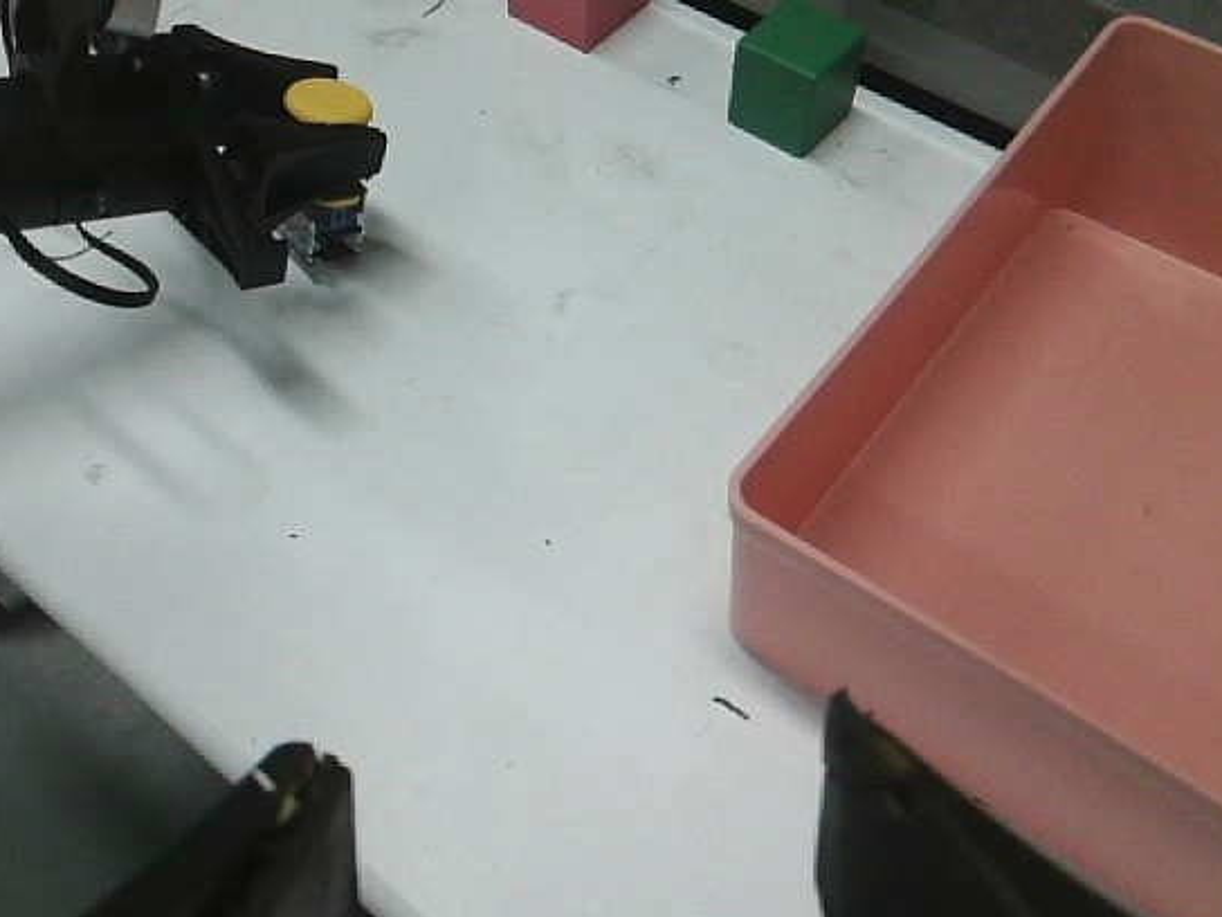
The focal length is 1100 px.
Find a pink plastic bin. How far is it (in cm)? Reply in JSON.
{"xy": [1009, 518], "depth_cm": 45.7}
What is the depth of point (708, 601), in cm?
44.4
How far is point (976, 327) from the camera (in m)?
0.510
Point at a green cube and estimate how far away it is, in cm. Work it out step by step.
Location: (800, 61)
Edge pixels: (737, 46), (850, 102)
Apparent span = √((850 - 737)² + (102 - 46)²) = 126 px
Actual span ≈ 6.7 cm
Depth = focal length × actual span / apparent span = 1100 × 6.7 / 126 = 58.5 cm
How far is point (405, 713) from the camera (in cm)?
42.1
